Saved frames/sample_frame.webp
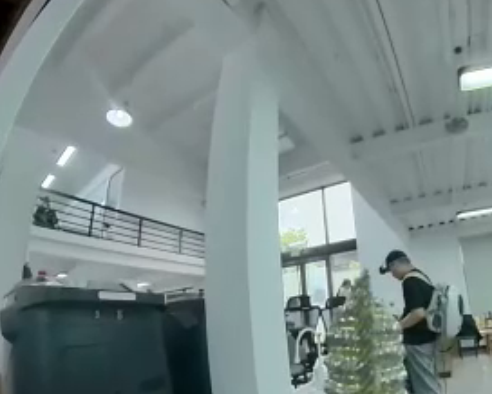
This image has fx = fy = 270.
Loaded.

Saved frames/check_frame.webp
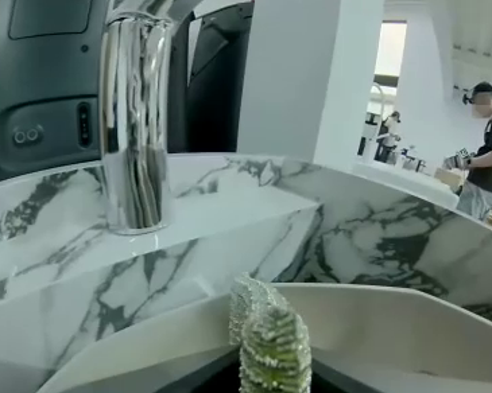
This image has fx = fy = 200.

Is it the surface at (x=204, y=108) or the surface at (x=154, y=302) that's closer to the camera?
surface at (x=154, y=302)
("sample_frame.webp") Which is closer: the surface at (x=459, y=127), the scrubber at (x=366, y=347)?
scrubber at (x=366, y=347)
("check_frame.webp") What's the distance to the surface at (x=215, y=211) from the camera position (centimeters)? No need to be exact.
18
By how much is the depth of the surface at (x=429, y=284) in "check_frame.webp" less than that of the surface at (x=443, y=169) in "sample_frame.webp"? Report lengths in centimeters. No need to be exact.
292
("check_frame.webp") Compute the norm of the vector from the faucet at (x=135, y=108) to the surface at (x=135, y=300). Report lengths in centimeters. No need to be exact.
12
